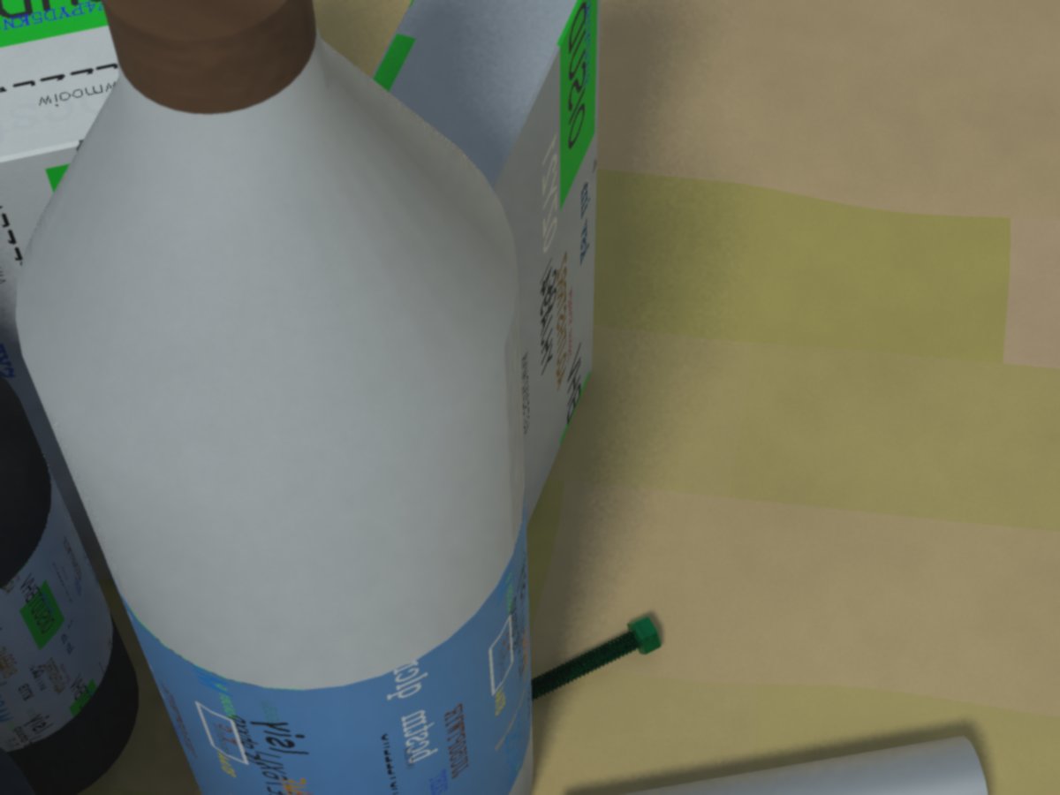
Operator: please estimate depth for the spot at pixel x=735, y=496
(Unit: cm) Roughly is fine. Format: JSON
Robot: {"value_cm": 60}
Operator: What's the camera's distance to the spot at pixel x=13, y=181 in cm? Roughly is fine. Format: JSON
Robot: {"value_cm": 44}
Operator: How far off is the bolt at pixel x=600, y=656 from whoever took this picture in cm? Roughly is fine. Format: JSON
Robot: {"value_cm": 57}
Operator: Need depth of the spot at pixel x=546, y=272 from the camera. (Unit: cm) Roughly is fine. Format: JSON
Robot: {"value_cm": 52}
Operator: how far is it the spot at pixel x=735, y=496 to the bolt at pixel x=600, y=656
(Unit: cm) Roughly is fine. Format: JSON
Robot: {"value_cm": 7}
